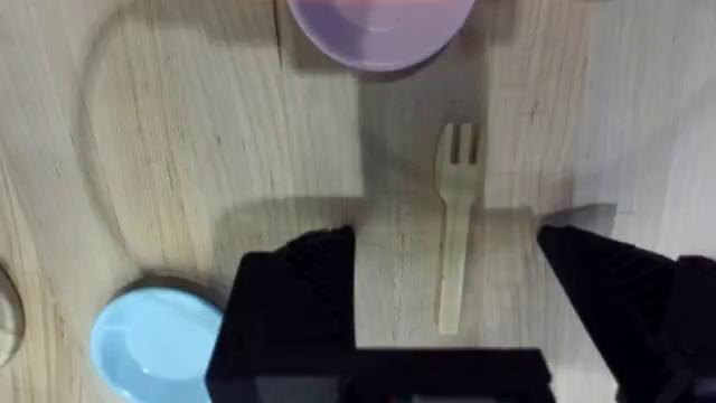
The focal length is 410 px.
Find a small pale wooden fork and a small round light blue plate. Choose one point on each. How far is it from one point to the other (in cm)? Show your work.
Small pale wooden fork: at (455, 224), depth: about 20.4 cm
Small round light blue plate: at (151, 341), depth: about 22.3 cm
Offset across the image: about 17.4 cm
Depth offset = 22.3 - 20.4 = 1.9 cm
Straight-line distance = sqrt(offset across the image^2 + depth offset^2) = sqrt(17.4^2 + 1.9^2) = 17.5 cm
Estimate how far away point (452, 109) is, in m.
0.189
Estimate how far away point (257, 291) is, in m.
0.140
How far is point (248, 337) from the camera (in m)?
0.121
